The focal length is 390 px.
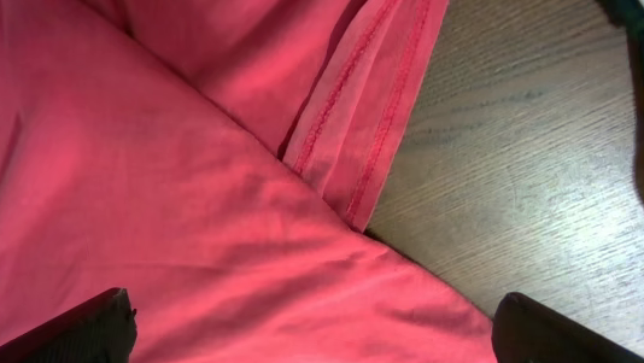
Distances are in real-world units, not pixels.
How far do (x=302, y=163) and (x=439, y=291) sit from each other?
121 millimetres

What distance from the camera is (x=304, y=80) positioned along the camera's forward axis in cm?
21.4

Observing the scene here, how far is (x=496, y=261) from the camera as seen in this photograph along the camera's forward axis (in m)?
0.246

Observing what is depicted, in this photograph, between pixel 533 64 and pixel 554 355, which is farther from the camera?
pixel 533 64

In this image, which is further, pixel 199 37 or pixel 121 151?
pixel 121 151

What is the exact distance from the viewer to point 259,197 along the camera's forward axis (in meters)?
0.238

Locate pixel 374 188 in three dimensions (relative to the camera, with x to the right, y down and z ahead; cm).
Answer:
(3.1, 0.4, 23.4)

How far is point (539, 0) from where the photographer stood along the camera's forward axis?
0.641 ft

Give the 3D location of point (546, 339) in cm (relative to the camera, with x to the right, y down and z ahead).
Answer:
(4.3, 3.0, 7.7)

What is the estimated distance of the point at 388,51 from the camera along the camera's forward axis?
0.678 ft

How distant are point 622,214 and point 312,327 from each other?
0.664ft

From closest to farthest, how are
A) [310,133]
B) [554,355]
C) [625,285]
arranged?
[554,355]
[310,133]
[625,285]

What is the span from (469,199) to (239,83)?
14.9 cm

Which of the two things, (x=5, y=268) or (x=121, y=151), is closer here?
(x=121, y=151)

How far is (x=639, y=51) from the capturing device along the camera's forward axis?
0.201 m

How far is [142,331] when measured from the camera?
274mm

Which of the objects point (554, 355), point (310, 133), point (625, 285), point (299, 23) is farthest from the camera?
point (625, 285)

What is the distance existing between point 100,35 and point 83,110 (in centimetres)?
4.5

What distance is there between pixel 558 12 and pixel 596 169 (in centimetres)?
9.1

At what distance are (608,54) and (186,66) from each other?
8.86 inches

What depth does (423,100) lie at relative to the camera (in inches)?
8.47

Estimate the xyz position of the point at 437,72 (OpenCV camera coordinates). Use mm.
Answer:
(62, -59, 210)

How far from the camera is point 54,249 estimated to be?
257mm
